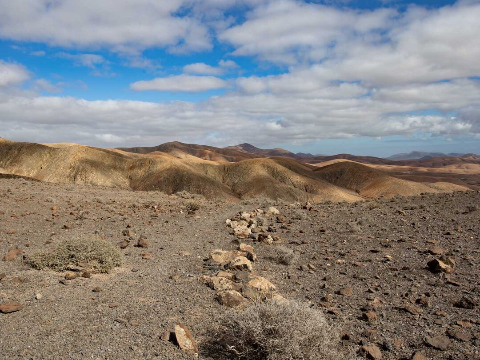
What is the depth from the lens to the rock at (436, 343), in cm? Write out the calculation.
Edges: (426, 338), (450, 344)
Real size parallel to the image plane ~ 35.1 cm
Apparent size = sqrt((450 - 426)**2 + (344 - 338)**2) = 25 px
Focal length ~ 320 px
Depth = focal length * real size / apparent size = 320 * 35.1 / 25 = 449.3 cm
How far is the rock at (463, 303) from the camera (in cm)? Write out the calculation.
Edges: (454, 302), (476, 305)
Real size parallel to the image plane ~ 37.9 cm
Apparent size = sqrt((476 - 454)**2 + (305 - 302)**2) = 22 px
Depth = focal length * real size / apparent size = 320 * 37.9 / 22 = 551.3 cm
